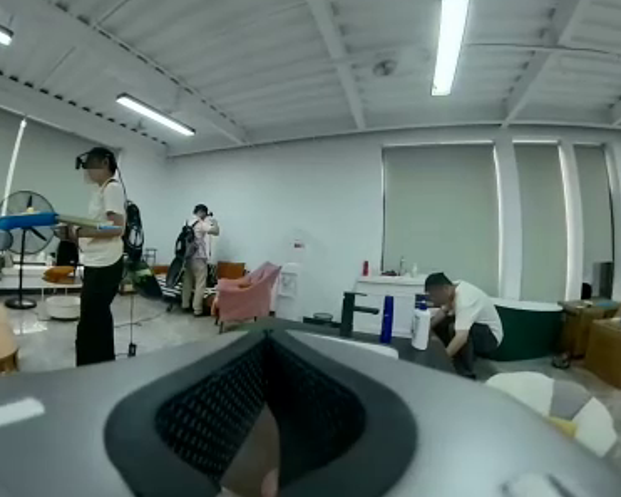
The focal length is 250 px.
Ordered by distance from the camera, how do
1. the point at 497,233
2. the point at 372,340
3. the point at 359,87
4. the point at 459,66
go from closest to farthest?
the point at 372,340 < the point at 459,66 < the point at 359,87 < the point at 497,233

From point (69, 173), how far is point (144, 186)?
52.88 inches

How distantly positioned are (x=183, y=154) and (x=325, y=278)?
10.933ft

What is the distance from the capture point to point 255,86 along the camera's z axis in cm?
239.2

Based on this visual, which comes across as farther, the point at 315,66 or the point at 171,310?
the point at 171,310

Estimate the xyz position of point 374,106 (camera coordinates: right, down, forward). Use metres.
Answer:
(0.830, -1.715, 2.817)

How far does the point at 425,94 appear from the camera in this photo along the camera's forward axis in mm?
2497

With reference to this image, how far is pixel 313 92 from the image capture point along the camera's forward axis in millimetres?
2566

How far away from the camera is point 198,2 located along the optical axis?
1194 millimetres

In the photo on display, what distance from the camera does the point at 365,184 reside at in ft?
10.873

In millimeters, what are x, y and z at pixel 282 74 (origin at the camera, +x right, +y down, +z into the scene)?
(-246, -1752, 2187)

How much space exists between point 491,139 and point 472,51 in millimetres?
1515

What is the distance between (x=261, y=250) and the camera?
3.722 meters

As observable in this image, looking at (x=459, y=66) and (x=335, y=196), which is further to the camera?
(x=335, y=196)

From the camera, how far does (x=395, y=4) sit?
1.303 m

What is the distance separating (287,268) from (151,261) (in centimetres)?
272.0

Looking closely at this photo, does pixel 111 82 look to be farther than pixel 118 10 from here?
Yes

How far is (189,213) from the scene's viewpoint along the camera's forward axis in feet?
13.589

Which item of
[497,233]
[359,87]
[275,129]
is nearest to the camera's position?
[359,87]

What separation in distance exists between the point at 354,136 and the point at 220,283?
2.661 m

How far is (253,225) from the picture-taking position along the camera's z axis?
3.771 metres

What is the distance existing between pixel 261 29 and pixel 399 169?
2.415 metres

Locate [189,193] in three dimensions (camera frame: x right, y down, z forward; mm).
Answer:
(-2165, -965, 4156)
